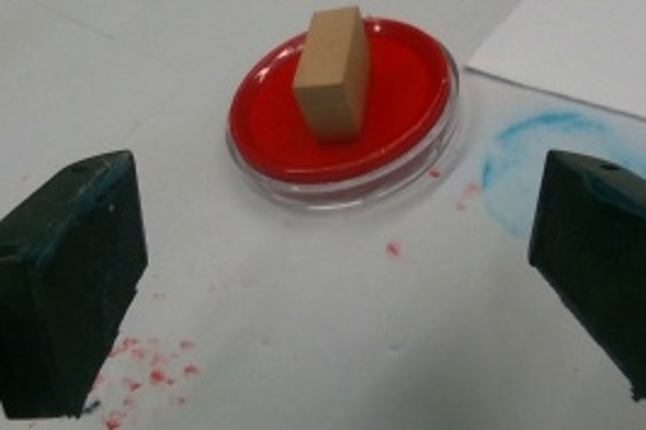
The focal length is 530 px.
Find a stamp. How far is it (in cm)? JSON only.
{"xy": [333, 71], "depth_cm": 14.7}
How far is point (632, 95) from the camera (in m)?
0.156
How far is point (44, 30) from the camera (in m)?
0.309
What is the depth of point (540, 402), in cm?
11.6
